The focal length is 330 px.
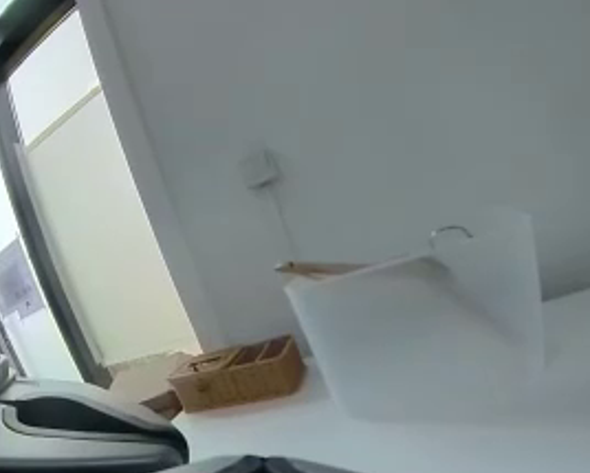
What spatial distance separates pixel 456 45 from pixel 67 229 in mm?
1756

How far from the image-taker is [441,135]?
811mm

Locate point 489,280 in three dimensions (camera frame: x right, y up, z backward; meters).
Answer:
(0.259, -0.052, -0.410)

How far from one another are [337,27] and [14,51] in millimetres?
1789

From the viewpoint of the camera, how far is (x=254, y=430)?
575mm

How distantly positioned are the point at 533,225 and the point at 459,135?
0.30 m

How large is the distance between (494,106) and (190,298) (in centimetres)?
99.5

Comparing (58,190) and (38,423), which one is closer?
(38,423)

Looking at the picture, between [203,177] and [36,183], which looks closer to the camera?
[203,177]

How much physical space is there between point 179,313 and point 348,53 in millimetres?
1146

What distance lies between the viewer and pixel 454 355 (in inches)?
17.35

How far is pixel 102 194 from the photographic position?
1387 millimetres

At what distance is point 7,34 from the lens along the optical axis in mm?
1319

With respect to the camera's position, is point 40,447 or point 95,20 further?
point 95,20

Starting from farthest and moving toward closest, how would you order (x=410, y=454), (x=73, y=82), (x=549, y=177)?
(x=73, y=82) > (x=549, y=177) > (x=410, y=454)

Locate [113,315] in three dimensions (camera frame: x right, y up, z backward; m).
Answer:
(-0.890, -0.371, -1.456)

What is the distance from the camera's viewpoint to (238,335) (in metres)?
0.97

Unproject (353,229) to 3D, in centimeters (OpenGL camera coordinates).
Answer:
(15.4, 1.9, -87.7)

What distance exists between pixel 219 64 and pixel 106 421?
3.149 ft

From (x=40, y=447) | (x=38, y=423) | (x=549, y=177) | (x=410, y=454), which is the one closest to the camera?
(x=40, y=447)

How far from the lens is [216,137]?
91.8cm

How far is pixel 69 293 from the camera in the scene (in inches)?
59.66

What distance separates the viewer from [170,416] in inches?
30.29
